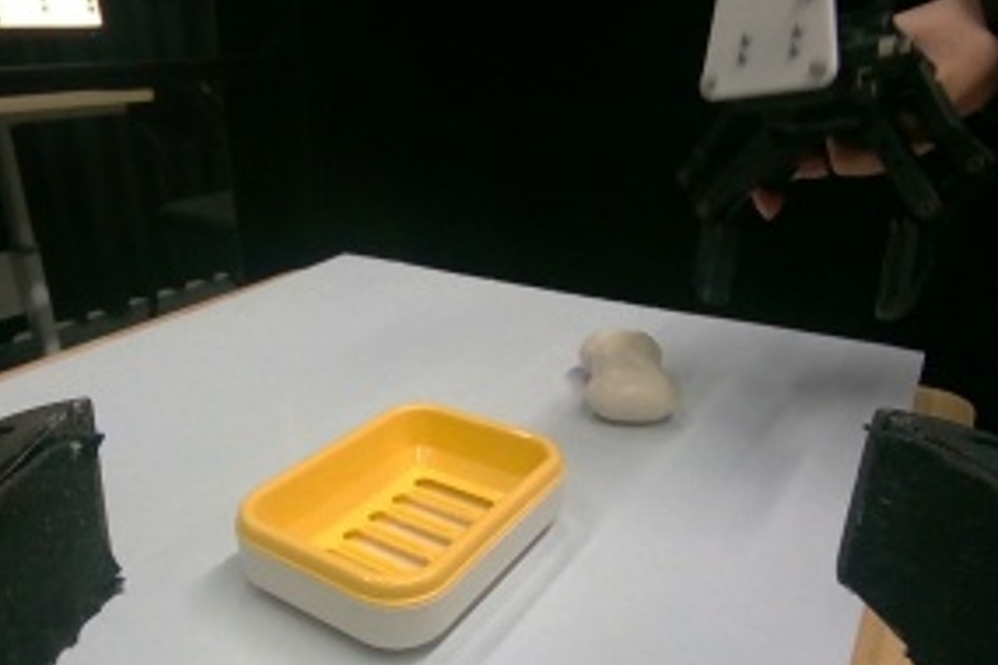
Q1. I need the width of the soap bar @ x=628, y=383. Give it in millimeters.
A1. Just about 50 mm.

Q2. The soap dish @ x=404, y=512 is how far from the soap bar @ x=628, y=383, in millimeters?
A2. About 161 mm, straight-line.

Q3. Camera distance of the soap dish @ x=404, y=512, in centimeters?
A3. Depth: 34 cm.

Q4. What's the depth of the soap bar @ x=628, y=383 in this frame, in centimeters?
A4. I'd estimate 42 cm.

